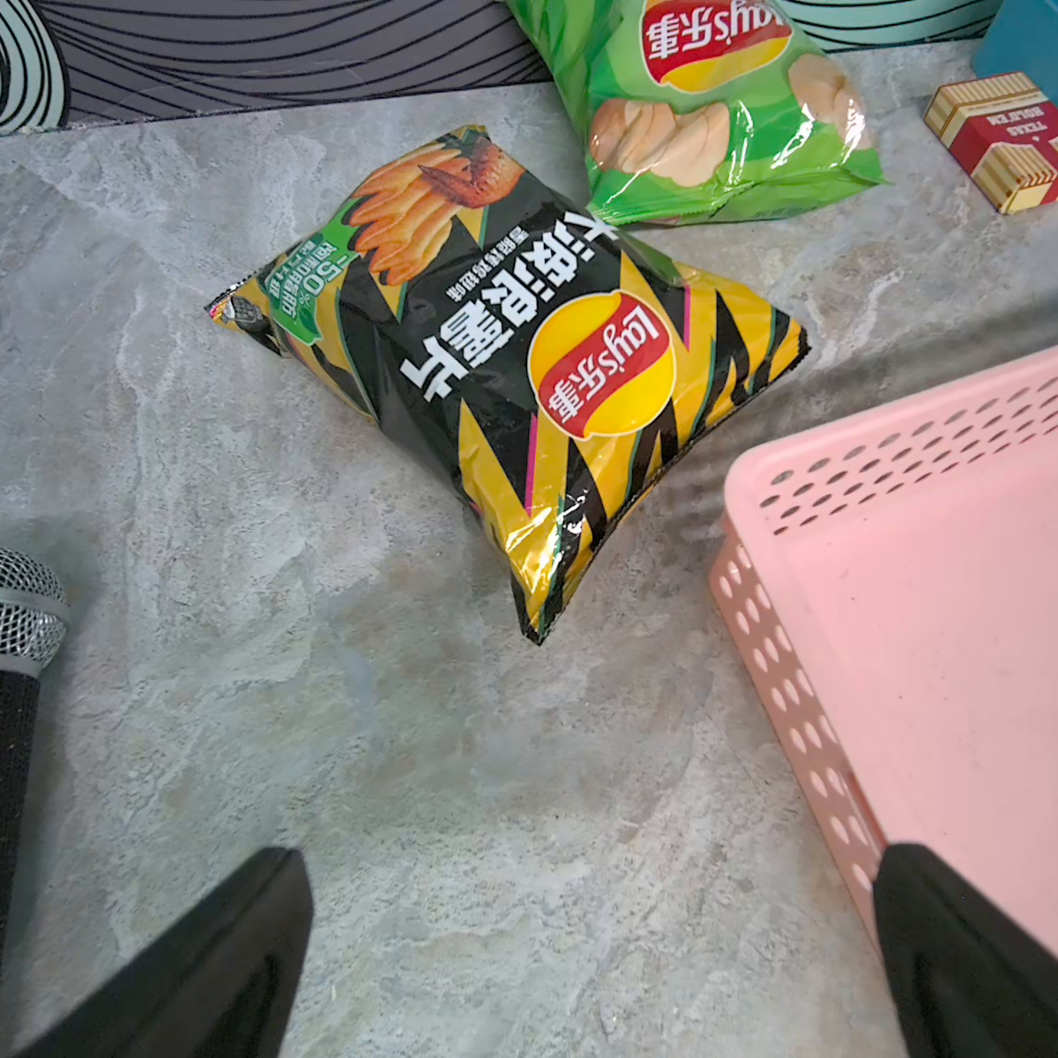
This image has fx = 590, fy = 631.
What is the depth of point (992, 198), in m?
0.37
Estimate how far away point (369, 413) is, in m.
0.26
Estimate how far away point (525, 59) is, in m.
0.41
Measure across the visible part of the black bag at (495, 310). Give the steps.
True span ≈ 18.4 cm
Edge pixels: (364, 178), (659, 476)
Apparent span = √((659 − 364)² + (476 − 178)²) = 419 px
